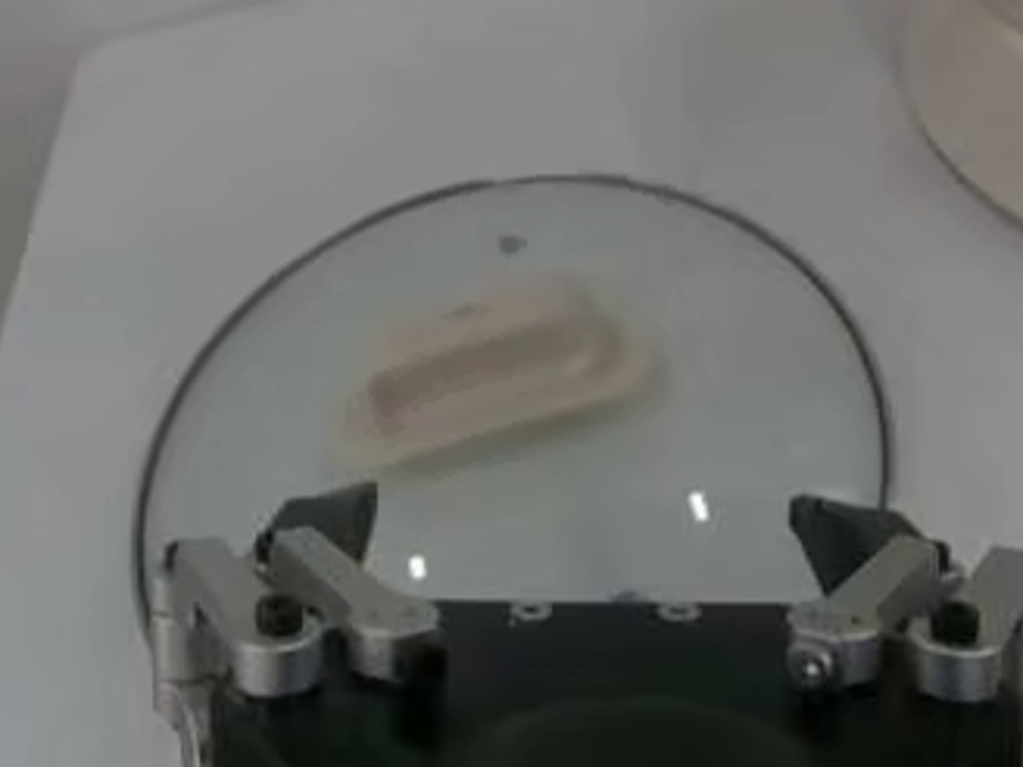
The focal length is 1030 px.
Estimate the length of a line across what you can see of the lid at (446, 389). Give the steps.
Real span ≈ 27.3 cm
Opposite edges: (182, 389), (874, 389)
Apparent span = 874 - 182 = 692 px
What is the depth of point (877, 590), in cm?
16.7
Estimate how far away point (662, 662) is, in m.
0.151
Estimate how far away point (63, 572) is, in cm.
37.6
